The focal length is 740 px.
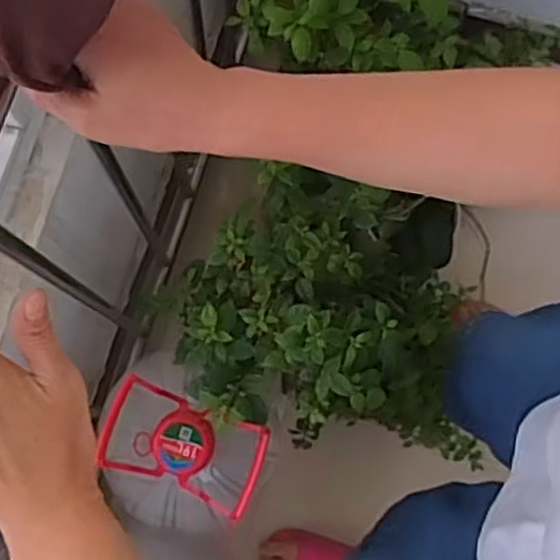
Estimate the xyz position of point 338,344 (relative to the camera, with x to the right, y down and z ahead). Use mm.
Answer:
(63, 70, 827)

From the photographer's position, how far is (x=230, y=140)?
0.390 m

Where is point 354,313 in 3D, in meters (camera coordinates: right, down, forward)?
(0.082, 0.037, 0.844)

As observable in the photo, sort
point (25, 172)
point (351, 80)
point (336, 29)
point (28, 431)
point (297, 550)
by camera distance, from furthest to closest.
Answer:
point (297, 550) > point (336, 29) > point (25, 172) > point (351, 80) > point (28, 431)

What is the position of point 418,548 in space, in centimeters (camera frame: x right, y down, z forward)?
(14.4, 28.0, 81.7)

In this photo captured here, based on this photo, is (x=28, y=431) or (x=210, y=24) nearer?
(x=28, y=431)

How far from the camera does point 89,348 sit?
1199 millimetres

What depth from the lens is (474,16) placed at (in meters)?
1.394

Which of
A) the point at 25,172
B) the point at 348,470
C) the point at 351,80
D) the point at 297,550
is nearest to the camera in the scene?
the point at 351,80

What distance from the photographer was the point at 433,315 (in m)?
1.228

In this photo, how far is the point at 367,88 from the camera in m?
0.408

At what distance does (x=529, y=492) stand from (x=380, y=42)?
22.75 inches

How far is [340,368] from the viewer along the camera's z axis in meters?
0.839

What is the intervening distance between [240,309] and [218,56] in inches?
27.00

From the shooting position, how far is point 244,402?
860 millimetres

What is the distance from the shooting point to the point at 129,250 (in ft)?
3.795

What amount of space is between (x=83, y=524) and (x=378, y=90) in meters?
0.270

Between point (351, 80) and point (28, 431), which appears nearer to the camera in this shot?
point (28, 431)

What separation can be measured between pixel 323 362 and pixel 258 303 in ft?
0.322

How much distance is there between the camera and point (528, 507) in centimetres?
50.4

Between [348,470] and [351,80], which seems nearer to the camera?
[351,80]

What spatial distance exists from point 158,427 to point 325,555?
0.541 metres

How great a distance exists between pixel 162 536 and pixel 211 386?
264mm
